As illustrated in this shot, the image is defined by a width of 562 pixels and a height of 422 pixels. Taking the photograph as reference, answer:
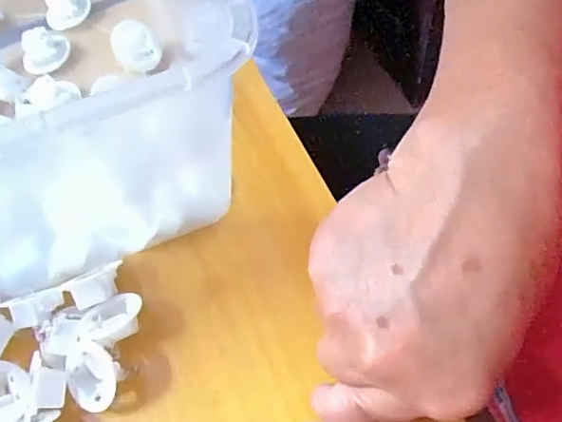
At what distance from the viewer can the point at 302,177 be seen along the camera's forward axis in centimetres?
31.8

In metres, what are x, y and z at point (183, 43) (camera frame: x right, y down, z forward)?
(-0.066, -0.113, 0.364)

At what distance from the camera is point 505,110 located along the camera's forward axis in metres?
0.181

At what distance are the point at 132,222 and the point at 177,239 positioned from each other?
2.6 cm

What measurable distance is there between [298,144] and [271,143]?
0.052 ft

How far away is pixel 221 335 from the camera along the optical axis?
27.9 centimetres

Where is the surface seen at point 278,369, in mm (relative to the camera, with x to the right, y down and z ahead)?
(-1, 79, 269)

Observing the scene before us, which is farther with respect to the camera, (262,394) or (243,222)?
(243,222)

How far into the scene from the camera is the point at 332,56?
2.645 ft

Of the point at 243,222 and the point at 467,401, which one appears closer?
the point at 467,401

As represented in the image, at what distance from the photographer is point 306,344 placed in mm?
274

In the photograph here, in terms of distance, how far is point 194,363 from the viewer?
27.4 centimetres

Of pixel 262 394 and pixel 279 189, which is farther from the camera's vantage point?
pixel 279 189

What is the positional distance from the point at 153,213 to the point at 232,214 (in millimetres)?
44

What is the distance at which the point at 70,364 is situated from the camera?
26.1cm

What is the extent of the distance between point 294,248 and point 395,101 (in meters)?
0.760

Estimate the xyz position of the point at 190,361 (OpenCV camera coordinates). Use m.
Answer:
(-0.046, 0.076, 0.275)

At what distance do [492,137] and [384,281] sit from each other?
59 mm

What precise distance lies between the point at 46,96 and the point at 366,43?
72.3 cm

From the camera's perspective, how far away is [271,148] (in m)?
0.322

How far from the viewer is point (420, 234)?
0.178 m

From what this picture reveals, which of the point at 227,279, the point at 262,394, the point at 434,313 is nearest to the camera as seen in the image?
the point at 434,313

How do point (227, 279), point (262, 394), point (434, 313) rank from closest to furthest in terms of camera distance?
1. point (434, 313)
2. point (262, 394)
3. point (227, 279)
